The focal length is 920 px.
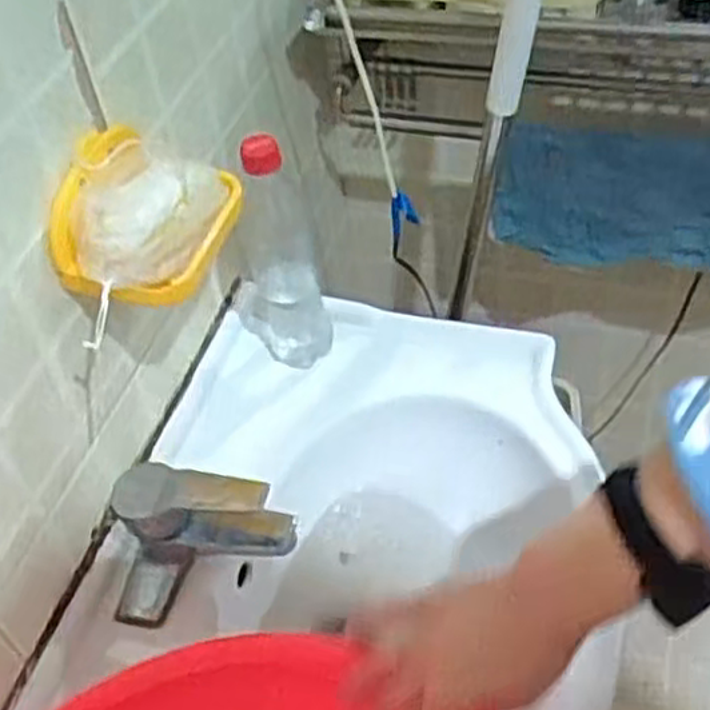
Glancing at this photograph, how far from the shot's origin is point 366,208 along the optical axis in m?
1.207

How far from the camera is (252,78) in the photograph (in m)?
0.910

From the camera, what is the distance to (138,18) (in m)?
0.698

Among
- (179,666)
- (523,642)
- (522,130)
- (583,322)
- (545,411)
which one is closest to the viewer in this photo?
(523,642)

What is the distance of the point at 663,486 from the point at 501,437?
368 millimetres

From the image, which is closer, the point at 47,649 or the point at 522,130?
the point at 47,649

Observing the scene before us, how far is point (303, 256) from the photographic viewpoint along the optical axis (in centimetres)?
79.9

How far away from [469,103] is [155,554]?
605 millimetres

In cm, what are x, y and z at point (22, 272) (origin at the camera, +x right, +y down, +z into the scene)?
(-21.5, -5.3, 60.9)

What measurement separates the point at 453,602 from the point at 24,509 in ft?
1.007

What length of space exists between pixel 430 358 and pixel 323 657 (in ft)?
1.101

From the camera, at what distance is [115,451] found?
741 mm

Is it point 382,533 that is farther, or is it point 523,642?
point 382,533

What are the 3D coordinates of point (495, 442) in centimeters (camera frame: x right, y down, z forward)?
(12.5, 7.8, 81.5)

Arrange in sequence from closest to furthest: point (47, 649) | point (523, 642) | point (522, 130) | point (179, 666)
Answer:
point (523, 642)
point (179, 666)
point (47, 649)
point (522, 130)

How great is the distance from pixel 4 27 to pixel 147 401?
0.323 meters

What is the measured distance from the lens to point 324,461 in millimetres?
853

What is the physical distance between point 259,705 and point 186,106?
18.74 inches

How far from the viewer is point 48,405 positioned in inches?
25.93

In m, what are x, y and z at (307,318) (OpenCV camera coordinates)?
(-0.042, -0.033, 0.833)

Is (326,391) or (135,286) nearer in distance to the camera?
(135,286)

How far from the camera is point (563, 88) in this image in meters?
0.964

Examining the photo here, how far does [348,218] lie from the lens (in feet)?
4.003
